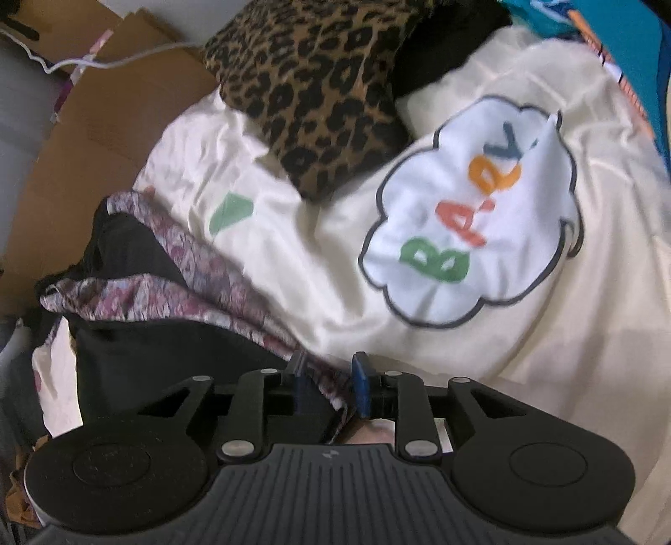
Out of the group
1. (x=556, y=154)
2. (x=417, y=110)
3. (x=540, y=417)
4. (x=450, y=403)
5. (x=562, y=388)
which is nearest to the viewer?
(x=540, y=417)

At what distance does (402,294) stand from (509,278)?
0.203 feet

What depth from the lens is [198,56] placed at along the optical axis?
362 mm

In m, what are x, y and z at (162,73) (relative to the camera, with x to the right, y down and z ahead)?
(-0.270, -0.339, 0.358)

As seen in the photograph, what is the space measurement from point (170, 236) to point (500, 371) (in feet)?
1.076

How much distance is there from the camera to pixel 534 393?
0.425ft

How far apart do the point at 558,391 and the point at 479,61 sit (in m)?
0.258

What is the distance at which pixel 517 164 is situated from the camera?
0.159m

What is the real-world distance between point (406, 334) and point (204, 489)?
14.1 cm

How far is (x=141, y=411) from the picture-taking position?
2.63 inches

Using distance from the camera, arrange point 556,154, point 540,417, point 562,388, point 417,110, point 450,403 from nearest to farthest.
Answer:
point 540,417 < point 450,403 < point 562,388 < point 556,154 < point 417,110

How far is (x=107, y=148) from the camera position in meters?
0.427

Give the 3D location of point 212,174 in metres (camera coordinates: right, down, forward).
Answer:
(-0.130, -0.121, 0.309)

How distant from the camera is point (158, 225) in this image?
0.320m

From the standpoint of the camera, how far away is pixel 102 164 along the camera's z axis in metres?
0.450

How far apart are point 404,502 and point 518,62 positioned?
29.3 cm

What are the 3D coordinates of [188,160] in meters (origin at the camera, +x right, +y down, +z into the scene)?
(-0.192, -0.167, 0.365)

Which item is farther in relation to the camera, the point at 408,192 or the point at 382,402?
the point at 408,192

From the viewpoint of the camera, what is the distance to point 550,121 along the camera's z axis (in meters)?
0.153

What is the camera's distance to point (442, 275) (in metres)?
0.169

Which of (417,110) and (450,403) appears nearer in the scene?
(450,403)

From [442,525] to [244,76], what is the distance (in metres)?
0.309

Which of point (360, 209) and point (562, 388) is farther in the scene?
point (360, 209)
